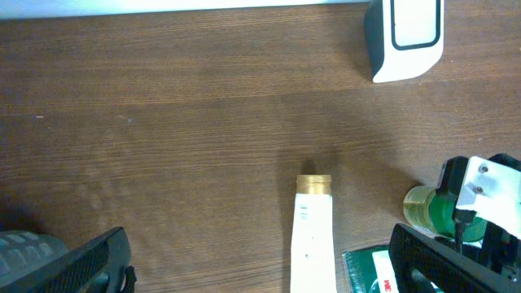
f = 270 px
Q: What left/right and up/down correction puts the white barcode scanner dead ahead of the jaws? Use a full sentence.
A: Lining up the fingers on the white barcode scanner means moving them 19.4cm to the right and 6.9cm up.
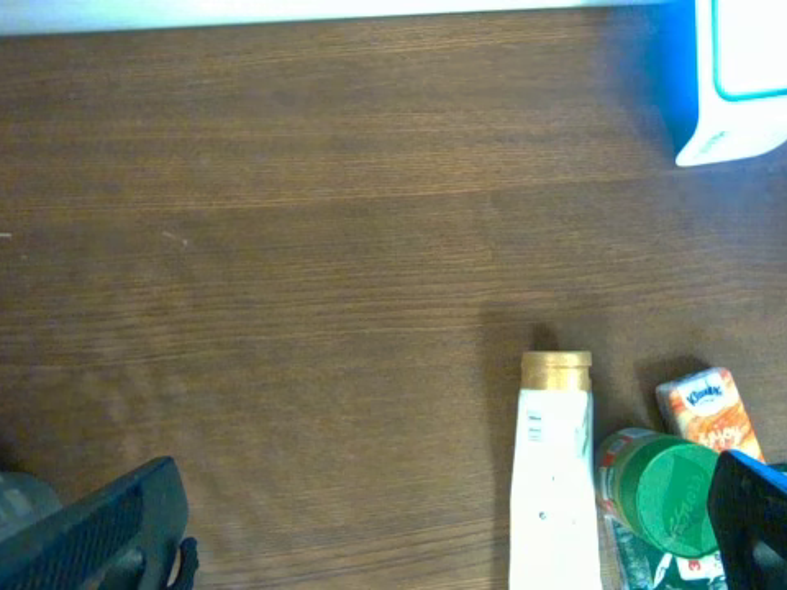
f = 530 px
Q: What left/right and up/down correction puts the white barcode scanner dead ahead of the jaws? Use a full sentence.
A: Lining up the fingers on the white barcode scanner means moving them 20.4cm to the right and 6.0cm up.
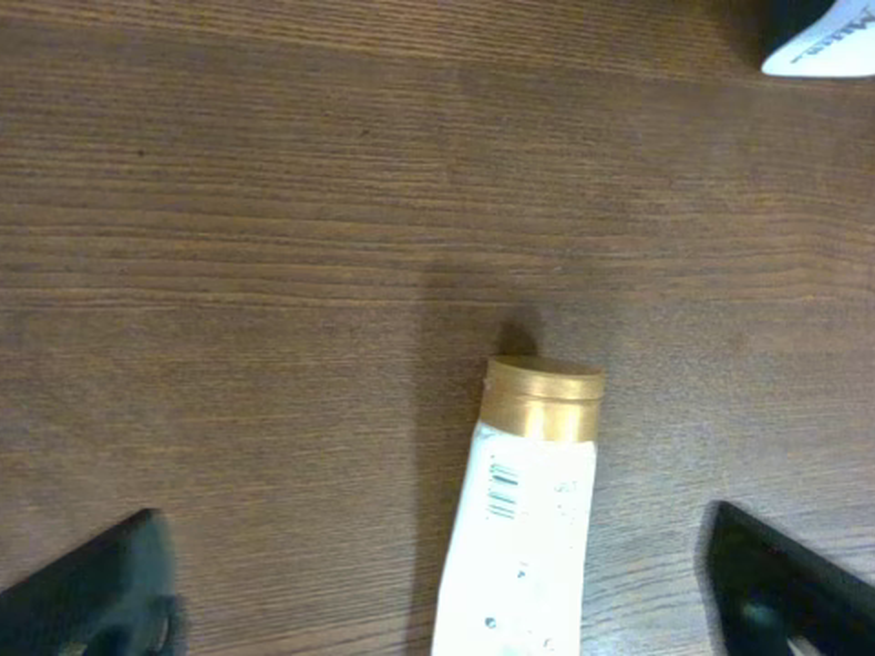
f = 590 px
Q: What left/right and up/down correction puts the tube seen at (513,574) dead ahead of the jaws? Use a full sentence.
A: Lining up the fingers on the tube means moving them 3.0cm to the right and 12.2cm down.
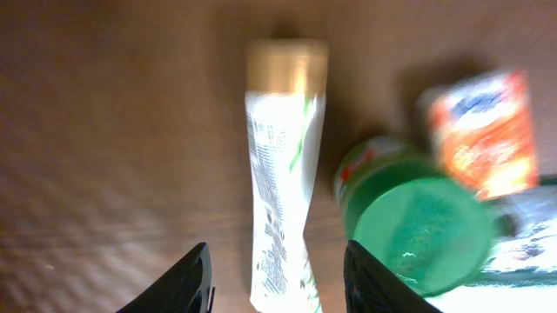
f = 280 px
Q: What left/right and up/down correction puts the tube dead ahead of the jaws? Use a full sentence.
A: Lining up the fingers on the tube means moving them 0.5cm to the right and 5.2cm up.
